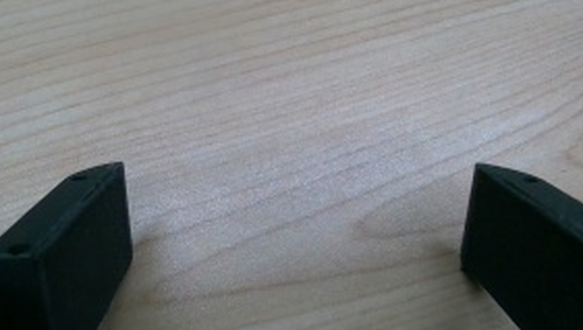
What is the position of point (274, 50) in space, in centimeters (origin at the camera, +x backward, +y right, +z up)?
(-13.4, -0.5, 3.4)

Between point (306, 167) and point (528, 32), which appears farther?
point (528, 32)

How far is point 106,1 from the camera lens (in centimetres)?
13.9

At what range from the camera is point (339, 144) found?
0.12 meters

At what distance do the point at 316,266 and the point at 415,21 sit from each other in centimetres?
8.6

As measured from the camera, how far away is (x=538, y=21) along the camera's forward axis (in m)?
0.15

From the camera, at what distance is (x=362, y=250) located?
4.21 inches

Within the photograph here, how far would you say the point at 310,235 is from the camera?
0.11 meters

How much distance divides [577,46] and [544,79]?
1.9cm

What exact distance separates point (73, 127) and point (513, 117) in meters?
0.12

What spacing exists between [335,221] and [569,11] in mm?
109

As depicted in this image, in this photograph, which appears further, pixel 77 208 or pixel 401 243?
pixel 401 243

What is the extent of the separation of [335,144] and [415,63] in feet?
0.13

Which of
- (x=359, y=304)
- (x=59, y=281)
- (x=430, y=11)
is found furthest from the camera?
(x=430, y=11)

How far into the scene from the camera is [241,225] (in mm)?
107

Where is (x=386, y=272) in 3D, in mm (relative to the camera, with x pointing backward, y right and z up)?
(-105, 22, -25)

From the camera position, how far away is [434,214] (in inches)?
4.45

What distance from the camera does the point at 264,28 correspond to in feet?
0.45

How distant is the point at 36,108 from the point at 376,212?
0.10 meters

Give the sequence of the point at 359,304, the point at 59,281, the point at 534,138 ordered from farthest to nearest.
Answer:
1. the point at 534,138
2. the point at 359,304
3. the point at 59,281

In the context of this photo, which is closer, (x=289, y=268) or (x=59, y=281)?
(x=59, y=281)

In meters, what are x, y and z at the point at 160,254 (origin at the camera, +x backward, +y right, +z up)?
(-0.102, -0.030, -0.021)

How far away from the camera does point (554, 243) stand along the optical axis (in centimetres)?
7.2
